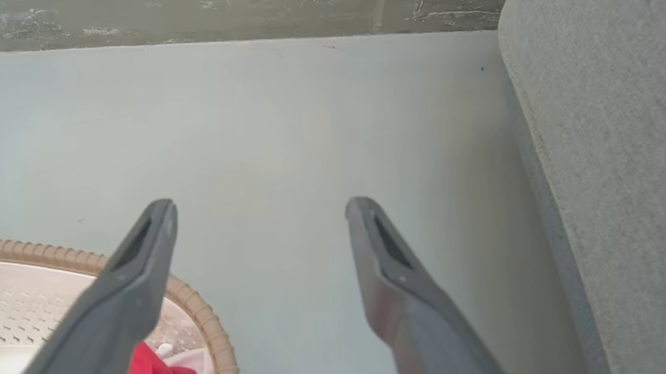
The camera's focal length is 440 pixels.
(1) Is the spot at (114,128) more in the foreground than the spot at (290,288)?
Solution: Nope.
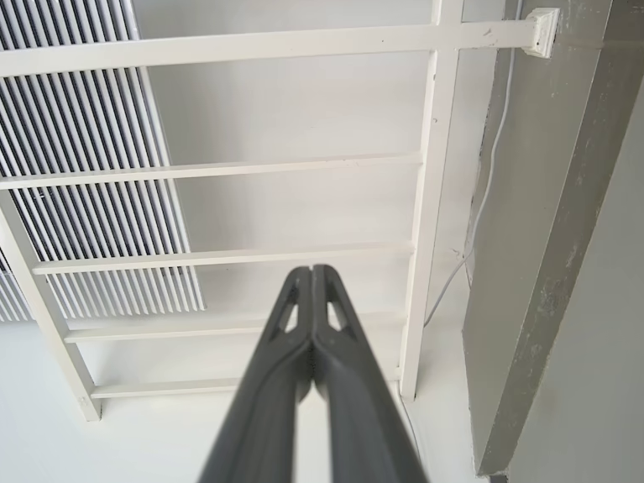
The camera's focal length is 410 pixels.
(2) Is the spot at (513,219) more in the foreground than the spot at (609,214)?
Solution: Nope.
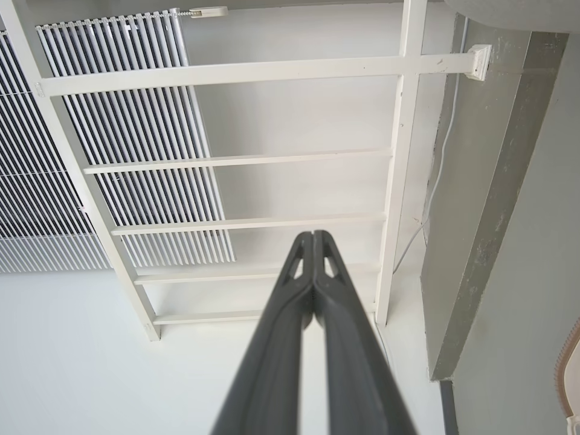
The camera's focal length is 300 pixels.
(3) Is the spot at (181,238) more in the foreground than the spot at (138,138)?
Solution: Nope.
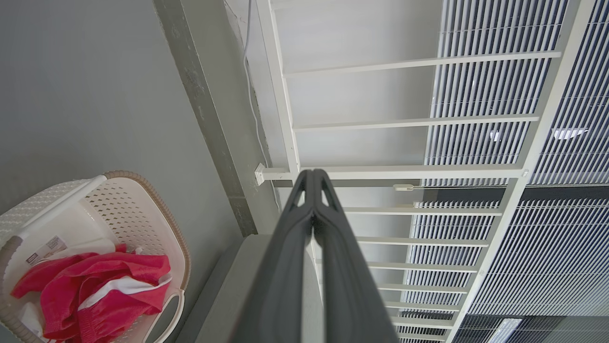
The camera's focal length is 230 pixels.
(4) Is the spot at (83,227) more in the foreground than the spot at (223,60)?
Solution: Yep.
